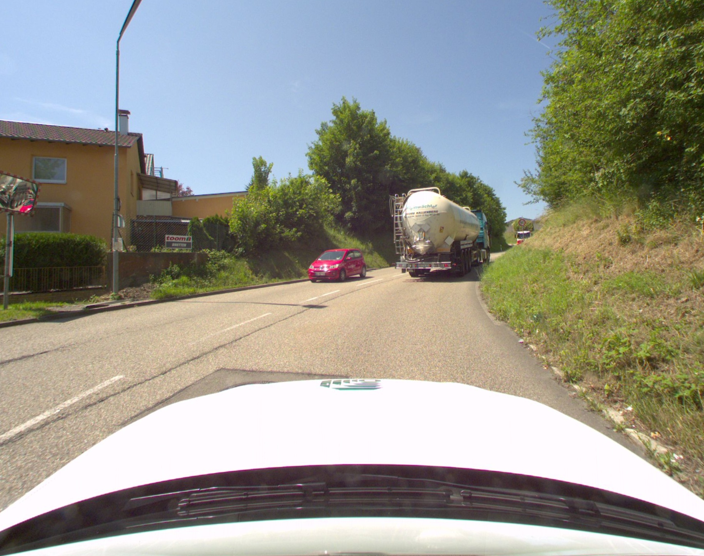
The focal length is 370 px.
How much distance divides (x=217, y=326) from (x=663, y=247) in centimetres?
778

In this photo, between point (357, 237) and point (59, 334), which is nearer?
point (59, 334)

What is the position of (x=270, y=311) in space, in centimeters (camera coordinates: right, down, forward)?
(-212, 81, 967)

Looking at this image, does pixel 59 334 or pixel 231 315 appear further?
pixel 231 315

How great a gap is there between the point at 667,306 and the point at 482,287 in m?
6.70

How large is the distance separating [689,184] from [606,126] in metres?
1.46

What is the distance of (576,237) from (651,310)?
5905mm

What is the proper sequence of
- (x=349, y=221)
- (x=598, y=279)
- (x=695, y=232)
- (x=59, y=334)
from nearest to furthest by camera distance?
(x=695, y=232) → (x=598, y=279) → (x=59, y=334) → (x=349, y=221)

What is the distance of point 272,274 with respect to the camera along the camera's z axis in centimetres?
1782

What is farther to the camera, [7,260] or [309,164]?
[309,164]

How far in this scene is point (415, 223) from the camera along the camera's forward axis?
590 inches

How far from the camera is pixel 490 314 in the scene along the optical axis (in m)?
8.25

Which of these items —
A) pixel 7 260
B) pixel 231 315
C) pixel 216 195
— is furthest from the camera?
pixel 216 195

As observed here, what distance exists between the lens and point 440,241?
601 inches

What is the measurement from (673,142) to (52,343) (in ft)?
35.2

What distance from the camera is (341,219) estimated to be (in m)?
32.0

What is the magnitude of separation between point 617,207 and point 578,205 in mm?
2588

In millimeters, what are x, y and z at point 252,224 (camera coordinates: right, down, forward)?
(-4776, -2552, 17560)

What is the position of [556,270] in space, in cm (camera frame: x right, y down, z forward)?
(425, -17, 788)

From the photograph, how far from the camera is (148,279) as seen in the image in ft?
42.5

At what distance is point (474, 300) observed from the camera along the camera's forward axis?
10.3m

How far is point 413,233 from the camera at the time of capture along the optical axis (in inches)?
592

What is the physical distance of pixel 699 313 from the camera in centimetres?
358
